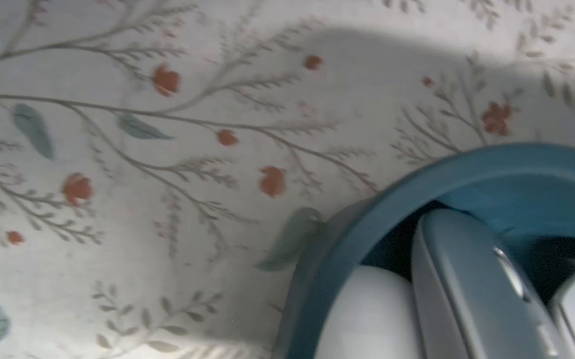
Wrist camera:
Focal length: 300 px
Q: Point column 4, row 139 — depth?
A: 0.107 meters.
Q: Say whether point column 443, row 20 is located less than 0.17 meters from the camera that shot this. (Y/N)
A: Y.
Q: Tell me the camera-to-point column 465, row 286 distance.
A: 0.091 meters.
